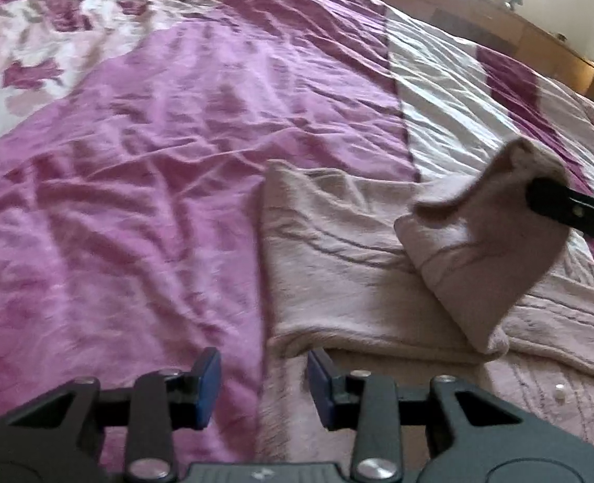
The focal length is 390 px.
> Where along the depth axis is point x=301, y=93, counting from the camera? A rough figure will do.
Around 50 cm
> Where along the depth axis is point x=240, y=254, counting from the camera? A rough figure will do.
Around 26 cm
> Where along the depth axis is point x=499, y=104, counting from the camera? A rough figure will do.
Around 74 cm
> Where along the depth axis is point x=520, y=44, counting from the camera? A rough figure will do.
Around 196 cm
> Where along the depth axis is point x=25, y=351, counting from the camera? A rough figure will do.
Around 17 cm
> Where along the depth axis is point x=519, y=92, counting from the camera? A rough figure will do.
Around 88 cm
